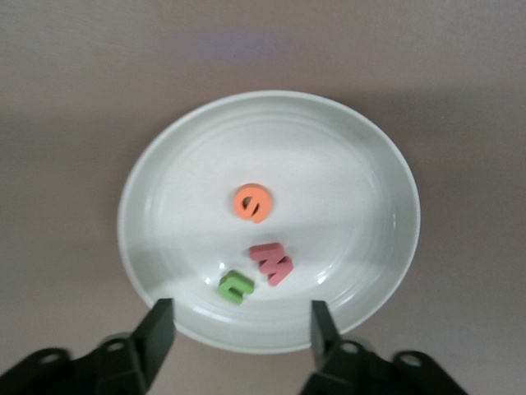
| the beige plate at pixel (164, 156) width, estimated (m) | 0.19 |
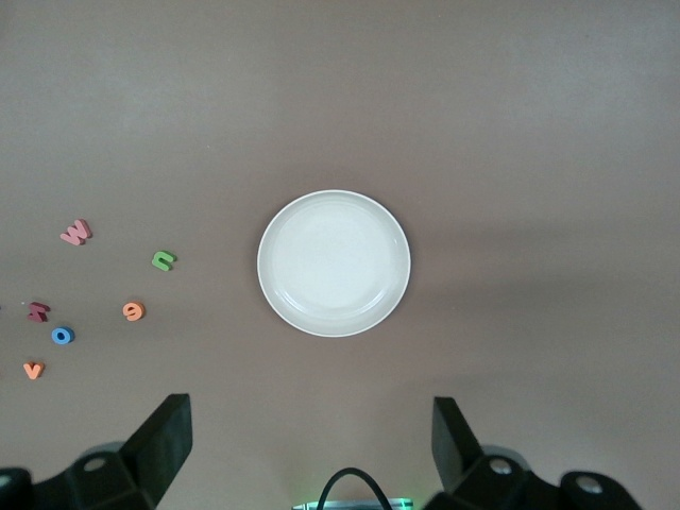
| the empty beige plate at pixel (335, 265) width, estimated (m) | 0.20 |
